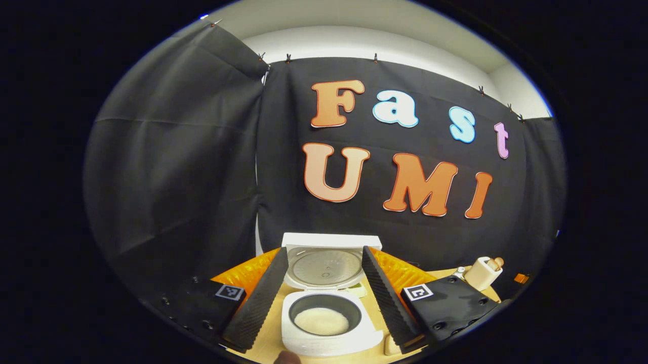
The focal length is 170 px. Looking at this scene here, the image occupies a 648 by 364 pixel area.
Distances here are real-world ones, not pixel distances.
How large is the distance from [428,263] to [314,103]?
46.17 inches

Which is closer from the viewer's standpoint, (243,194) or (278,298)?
(278,298)

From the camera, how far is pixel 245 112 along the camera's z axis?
0.680 meters

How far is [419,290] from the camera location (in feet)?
0.210

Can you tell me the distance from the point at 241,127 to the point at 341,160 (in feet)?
1.720

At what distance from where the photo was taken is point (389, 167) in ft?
2.248

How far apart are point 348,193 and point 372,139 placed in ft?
1.008

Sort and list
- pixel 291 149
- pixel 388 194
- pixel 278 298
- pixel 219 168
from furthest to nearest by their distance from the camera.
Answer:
1. pixel 291 149
2. pixel 388 194
3. pixel 219 168
4. pixel 278 298

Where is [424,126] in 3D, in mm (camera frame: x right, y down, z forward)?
(465, -297, 614)

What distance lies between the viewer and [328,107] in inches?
27.81

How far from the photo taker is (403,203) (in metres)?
0.690

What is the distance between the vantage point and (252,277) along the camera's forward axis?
9.7 cm

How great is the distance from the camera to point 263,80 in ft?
2.419

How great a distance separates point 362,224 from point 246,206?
0.622 metres

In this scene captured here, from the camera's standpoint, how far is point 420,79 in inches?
22.42

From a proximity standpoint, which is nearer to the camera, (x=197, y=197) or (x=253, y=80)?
(x=197, y=197)

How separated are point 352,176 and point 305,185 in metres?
0.244

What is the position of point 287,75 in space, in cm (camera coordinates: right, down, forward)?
(-21.4, -69.7, 72.1)

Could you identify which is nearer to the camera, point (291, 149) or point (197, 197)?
point (197, 197)

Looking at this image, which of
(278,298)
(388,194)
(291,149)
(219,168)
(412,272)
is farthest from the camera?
(291,149)

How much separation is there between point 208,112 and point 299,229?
2.678 feet

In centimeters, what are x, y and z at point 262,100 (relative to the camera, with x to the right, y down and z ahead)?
(-35.5, -52.5, 76.1)

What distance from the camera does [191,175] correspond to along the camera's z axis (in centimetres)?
43.7
